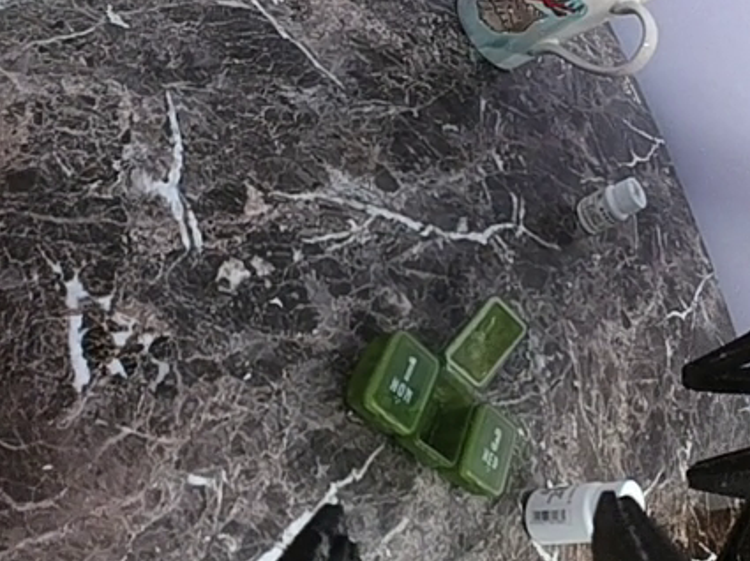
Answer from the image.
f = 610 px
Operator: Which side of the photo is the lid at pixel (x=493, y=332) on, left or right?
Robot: right
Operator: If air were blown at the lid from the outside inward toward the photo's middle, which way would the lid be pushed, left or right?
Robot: left
